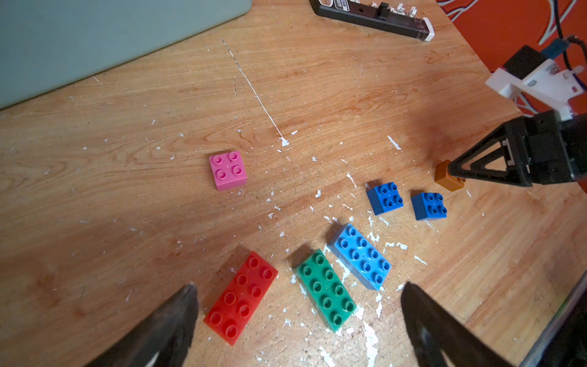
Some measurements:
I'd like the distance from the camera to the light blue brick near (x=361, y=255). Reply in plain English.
The depth of the light blue brick near (x=361, y=255) is 22.4 cm.

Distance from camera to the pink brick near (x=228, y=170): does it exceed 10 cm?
Yep

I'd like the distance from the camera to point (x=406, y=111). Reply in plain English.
Point (x=406, y=111) is at a depth of 35.3 cm.

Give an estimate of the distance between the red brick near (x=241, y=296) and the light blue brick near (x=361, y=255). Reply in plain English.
Measured point to point, the red brick near (x=241, y=296) and the light blue brick near (x=361, y=255) are 12.8 cm apart.

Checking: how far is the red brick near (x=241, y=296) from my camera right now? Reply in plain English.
The camera sees the red brick near (x=241, y=296) at a depth of 18.1 cm.

